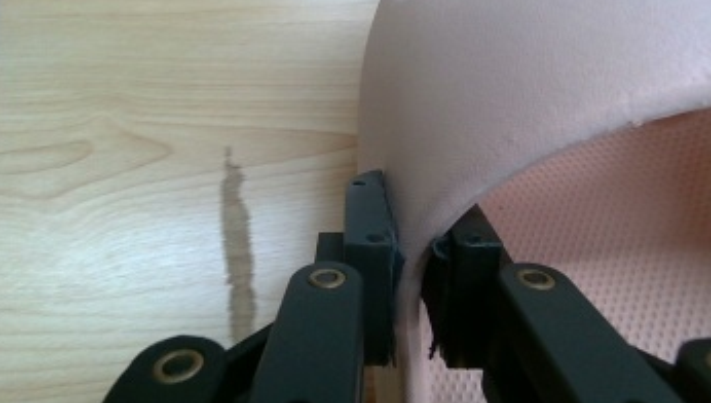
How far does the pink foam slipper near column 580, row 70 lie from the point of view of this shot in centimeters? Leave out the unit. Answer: 6.9
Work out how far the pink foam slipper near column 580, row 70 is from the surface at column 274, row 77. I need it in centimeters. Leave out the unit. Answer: 12.7
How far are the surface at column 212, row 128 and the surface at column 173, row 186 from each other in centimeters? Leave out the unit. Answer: 2.5
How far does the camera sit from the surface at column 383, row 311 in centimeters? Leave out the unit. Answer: 8.2
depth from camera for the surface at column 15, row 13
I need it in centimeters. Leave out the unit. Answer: 15.6
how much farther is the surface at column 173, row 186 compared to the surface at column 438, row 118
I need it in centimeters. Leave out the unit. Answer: 6.8
